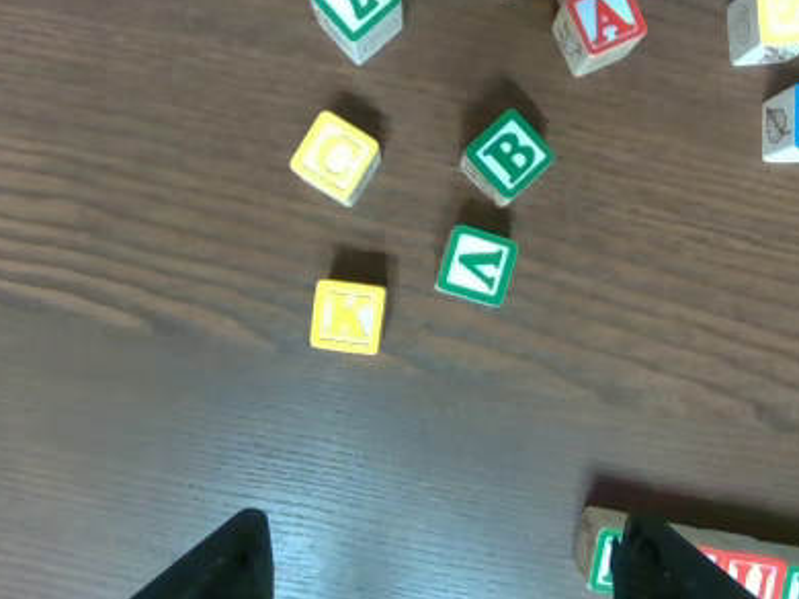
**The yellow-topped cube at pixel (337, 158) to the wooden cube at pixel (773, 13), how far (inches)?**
8.1 inches

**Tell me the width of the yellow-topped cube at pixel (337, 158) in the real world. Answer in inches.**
1.3 inches

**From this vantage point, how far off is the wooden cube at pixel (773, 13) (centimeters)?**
29.7 centimeters

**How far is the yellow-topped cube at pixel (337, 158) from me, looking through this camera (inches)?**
11.5 inches

